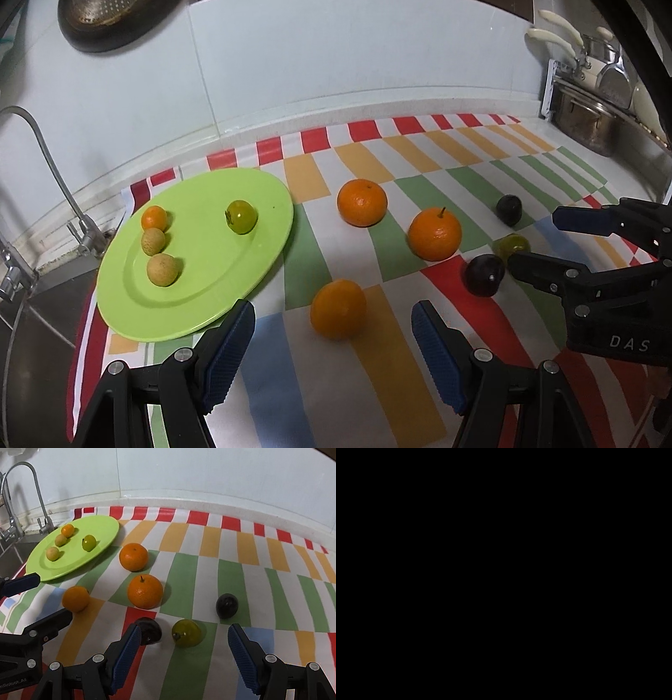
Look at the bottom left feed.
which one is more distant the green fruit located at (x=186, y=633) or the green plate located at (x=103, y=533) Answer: the green plate
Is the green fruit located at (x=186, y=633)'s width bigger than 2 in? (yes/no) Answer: no
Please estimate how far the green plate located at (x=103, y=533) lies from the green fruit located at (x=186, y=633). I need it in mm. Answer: 260 mm
